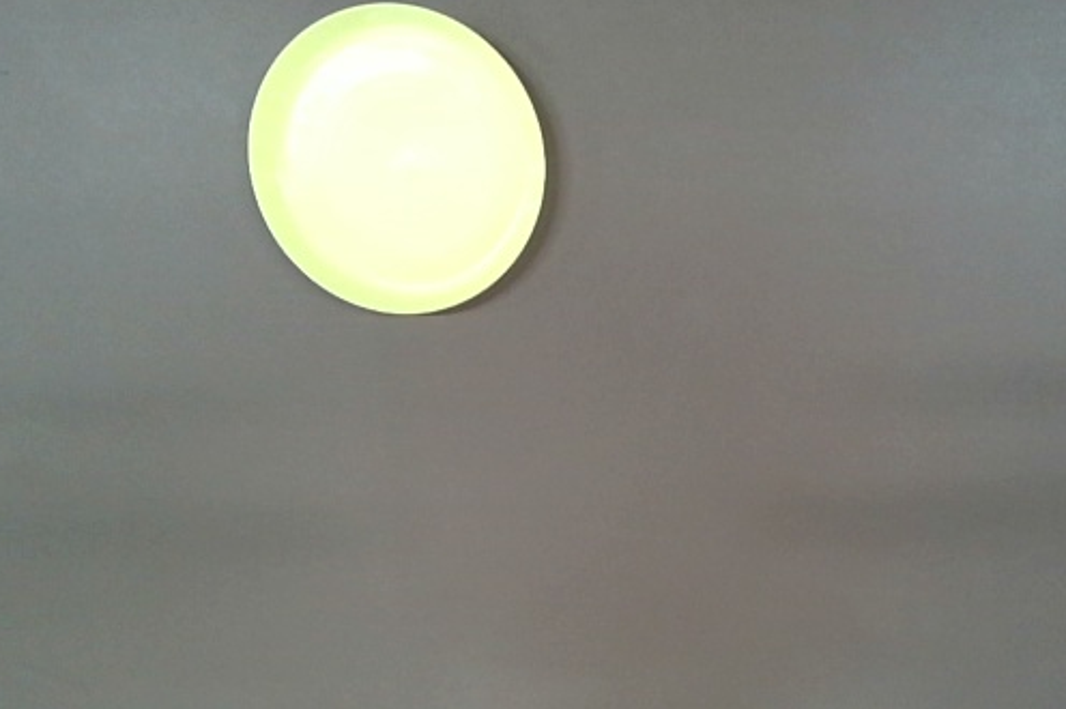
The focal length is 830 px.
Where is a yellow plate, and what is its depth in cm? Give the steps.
Pixel: (396, 157)
Edge pixels: (396, 5), (396, 312)
Size in the image = 312 − 5 = 307 px
True size ≈ 18.5 cm
Depth = focal length × true size ÷ size in the image = 830 × 18.5 ÷ 307 = 50.0 cm
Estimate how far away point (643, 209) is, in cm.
54.0
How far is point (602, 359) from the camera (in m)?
0.57
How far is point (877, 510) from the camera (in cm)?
59.9
